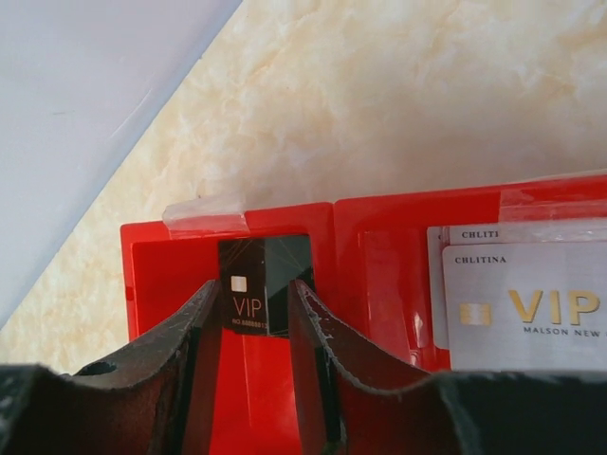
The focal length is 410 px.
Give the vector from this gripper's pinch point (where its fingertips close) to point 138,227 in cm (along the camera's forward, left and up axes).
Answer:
(4.2, 6.1, 2.2)

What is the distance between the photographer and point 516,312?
0.519 ft

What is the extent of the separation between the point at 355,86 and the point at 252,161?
3.01 inches

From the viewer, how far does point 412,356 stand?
184mm

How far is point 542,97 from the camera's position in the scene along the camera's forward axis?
173 millimetres

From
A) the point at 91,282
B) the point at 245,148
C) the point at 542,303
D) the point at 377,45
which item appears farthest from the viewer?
the point at 91,282

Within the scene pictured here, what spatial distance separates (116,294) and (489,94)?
310 mm

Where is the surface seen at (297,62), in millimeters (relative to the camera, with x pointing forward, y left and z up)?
(233, 4, 94)

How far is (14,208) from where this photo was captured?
0.314 metres

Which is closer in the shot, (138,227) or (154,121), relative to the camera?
(138,227)

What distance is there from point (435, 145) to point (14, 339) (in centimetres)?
51.5

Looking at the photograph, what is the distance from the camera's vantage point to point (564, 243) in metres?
0.150

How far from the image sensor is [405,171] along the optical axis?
0.204m

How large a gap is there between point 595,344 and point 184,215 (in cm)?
15.8

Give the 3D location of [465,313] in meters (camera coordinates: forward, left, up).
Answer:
(0.168, -0.064, -0.034)

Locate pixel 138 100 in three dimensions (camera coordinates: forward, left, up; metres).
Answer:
(0.288, 0.120, 0.093)

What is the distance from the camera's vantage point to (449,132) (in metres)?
0.193

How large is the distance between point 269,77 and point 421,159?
0.105 m

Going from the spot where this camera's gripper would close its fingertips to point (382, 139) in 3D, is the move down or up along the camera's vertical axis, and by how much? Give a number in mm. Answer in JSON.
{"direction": "up", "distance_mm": 65}

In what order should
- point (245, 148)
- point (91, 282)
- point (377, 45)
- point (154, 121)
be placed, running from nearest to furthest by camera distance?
point (377, 45) → point (245, 148) → point (154, 121) → point (91, 282)

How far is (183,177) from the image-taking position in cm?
28.7

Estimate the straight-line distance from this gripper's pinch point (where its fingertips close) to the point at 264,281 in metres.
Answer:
0.067

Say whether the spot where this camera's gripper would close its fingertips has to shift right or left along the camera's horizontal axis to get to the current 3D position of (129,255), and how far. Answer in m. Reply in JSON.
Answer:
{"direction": "left", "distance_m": 0.067}

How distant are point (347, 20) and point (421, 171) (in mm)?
89

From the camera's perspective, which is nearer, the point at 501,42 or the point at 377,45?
the point at 501,42

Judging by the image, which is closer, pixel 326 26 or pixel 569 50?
pixel 569 50

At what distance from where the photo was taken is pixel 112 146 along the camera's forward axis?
314 mm
